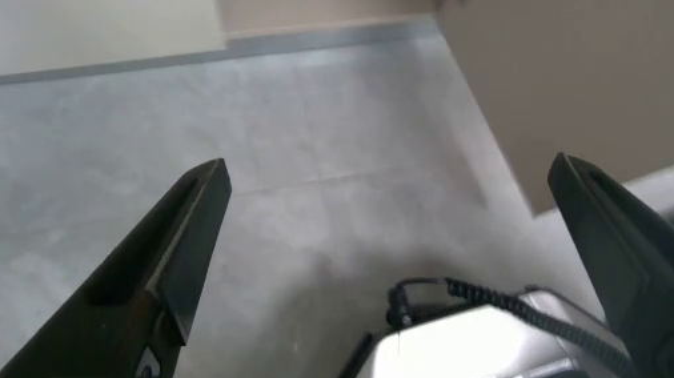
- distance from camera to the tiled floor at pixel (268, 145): 29.9 inches
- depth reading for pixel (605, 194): 4.2 inches
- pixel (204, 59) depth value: 29.8 inches
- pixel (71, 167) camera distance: 27.9 inches
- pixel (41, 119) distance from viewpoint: 28.0 inches
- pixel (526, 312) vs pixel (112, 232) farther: Pixel (112, 232)
